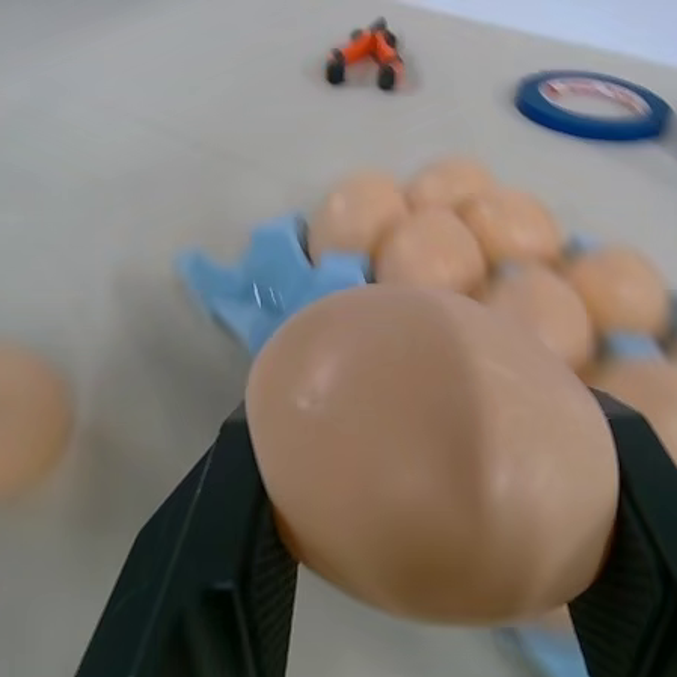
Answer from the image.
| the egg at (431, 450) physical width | 43 millimeters |
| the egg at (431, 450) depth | 64 millimeters |
